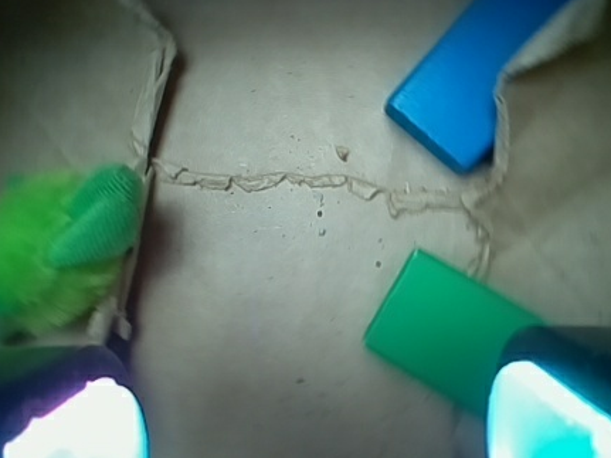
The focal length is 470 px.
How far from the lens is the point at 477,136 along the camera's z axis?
0.404 ft

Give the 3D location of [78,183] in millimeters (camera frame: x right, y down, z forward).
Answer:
(-59, -12, 118)

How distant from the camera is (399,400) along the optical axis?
0.135 metres

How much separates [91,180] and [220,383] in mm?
71

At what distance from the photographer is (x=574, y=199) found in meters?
0.129

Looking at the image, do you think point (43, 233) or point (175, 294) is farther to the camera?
point (175, 294)

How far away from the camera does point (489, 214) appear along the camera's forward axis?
13.1 centimetres

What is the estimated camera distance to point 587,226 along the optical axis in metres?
0.130

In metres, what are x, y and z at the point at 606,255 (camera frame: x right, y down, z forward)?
(0.084, 0.008, 0.129)

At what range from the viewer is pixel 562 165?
0.126m

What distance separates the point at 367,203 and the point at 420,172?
18mm

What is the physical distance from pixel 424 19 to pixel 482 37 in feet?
0.086

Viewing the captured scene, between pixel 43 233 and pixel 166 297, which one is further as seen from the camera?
pixel 166 297

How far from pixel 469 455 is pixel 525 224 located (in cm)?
6.6

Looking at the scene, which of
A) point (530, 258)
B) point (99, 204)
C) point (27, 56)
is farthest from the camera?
point (27, 56)

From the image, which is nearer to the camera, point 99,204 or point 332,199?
point 99,204

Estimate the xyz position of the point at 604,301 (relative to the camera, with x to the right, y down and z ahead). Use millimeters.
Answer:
(83, 20, 129)

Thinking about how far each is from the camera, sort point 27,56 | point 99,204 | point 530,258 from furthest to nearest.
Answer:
point 27,56 > point 530,258 > point 99,204

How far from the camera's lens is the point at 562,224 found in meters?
0.131

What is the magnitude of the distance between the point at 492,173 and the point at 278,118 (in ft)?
0.215

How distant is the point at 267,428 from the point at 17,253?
3.34 inches

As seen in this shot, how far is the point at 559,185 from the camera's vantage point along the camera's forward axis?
128mm

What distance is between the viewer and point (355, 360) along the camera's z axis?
13.8cm
